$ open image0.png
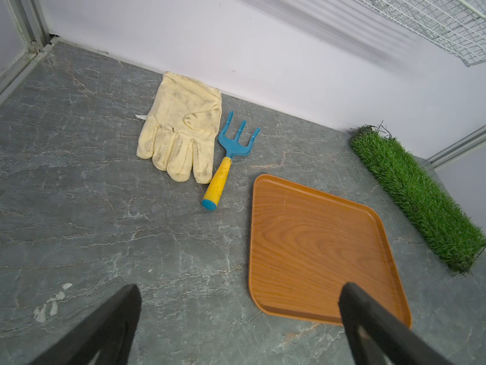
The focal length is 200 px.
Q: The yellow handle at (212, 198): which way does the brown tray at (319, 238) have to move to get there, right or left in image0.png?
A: left
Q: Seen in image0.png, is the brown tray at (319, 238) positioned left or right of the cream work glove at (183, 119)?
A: right
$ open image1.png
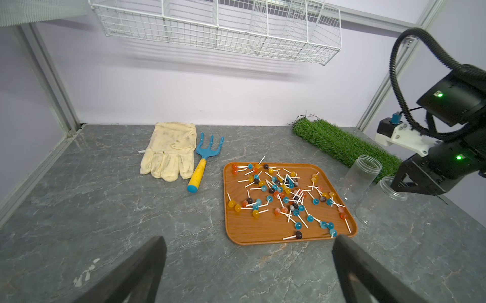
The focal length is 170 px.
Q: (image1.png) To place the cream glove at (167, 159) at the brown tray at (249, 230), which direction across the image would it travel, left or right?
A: right
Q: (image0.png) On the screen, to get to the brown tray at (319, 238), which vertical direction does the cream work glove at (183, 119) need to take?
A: down
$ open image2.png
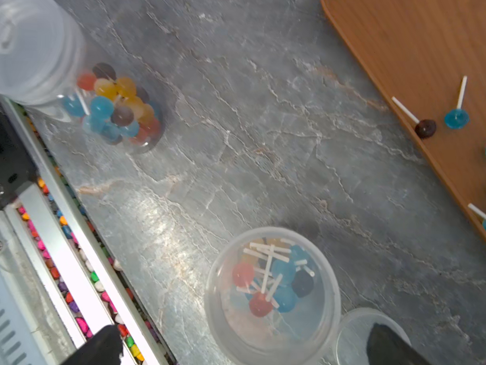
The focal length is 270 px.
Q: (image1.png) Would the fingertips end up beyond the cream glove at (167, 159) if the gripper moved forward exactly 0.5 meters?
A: yes
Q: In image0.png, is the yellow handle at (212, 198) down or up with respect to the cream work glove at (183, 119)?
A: down
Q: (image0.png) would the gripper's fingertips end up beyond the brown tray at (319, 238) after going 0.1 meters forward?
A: no
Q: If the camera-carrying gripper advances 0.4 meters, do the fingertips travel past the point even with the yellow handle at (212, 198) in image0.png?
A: yes
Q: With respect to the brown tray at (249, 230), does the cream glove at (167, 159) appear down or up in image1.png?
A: up
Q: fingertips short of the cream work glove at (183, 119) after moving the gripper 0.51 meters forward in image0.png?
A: no
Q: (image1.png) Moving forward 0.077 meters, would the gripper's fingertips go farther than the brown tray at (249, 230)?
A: no
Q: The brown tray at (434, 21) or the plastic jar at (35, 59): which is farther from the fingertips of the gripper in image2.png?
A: brown tray
